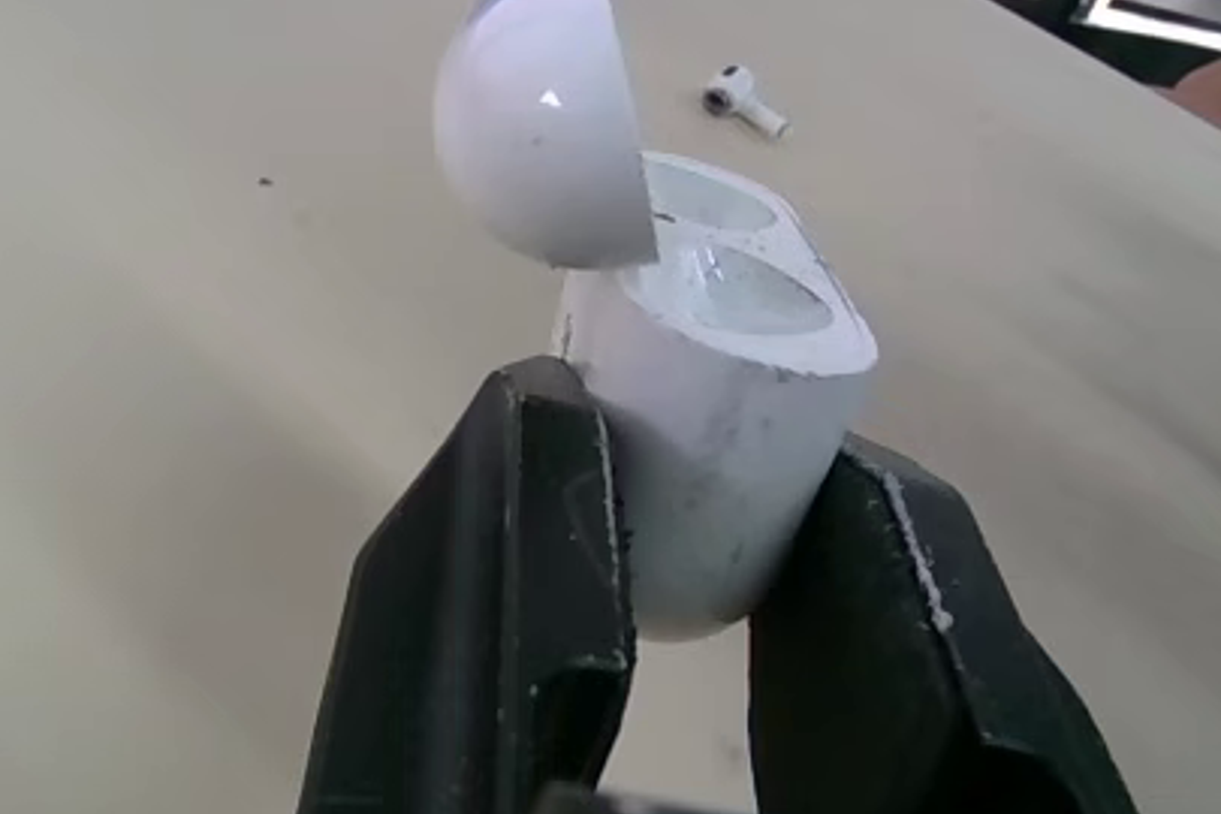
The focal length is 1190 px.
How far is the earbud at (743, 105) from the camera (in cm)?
36.5
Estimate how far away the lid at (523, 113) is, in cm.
7.9
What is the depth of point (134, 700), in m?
0.140
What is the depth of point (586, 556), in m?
0.067
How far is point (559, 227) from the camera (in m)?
0.079
